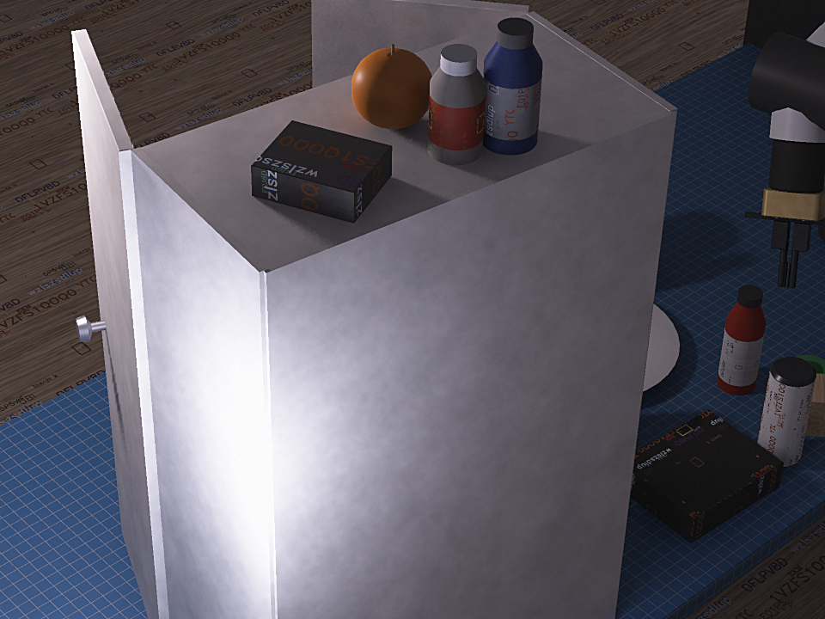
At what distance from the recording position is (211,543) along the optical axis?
181.5 centimetres

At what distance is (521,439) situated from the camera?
183.1cm

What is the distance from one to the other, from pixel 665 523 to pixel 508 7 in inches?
26.95

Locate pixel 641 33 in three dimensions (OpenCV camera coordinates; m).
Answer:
(0.547, -0.658, 4.644)

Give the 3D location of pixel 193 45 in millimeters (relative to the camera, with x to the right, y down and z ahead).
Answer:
(-513, -618, 4558)

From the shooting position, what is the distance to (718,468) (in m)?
2.249

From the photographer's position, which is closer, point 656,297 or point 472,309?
point 472,309

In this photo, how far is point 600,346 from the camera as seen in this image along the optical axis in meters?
1.827

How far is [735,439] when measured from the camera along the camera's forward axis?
7.512 ft

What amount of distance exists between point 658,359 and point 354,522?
79.8 centimetres

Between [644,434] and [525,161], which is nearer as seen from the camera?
[525,161]

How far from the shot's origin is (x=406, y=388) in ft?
5.545

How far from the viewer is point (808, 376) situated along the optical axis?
7.344 ft

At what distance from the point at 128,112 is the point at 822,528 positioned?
1.853 metres

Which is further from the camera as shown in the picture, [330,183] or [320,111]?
[320,111]

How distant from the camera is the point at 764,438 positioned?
7.537ft

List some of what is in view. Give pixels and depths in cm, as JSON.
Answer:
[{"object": "box", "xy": [702, 475], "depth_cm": 223.9}]

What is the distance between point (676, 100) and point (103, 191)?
4.497 ft
